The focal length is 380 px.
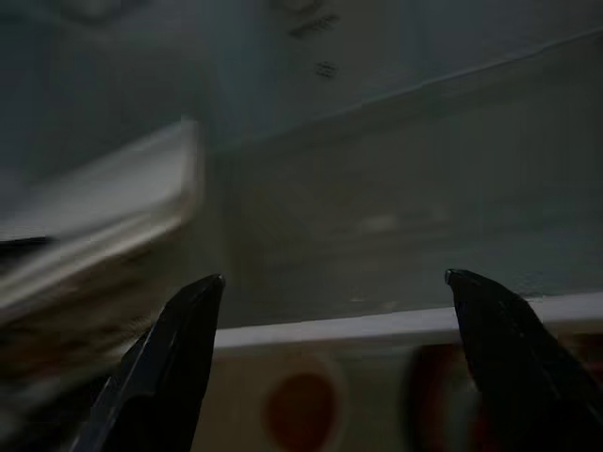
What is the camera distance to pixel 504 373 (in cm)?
7.8

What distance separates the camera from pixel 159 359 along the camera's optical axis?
0.07m

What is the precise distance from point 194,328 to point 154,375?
1.6cm

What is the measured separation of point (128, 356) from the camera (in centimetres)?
7.4

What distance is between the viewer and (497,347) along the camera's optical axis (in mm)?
81

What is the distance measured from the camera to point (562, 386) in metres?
0.06

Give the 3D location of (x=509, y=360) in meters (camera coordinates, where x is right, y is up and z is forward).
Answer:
(0.042, -0.028, 0.077)

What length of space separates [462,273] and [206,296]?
70 mm

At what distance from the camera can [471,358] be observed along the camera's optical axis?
0.10m

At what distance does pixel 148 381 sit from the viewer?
0.217ft

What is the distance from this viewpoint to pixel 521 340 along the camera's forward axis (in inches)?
2.90

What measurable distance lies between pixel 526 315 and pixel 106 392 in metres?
0.08

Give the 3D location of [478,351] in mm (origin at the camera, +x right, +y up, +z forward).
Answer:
(42, -31, 91)

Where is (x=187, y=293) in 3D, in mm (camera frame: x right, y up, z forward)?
(-28, -17, 93)

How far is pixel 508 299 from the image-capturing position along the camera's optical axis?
0.280ft
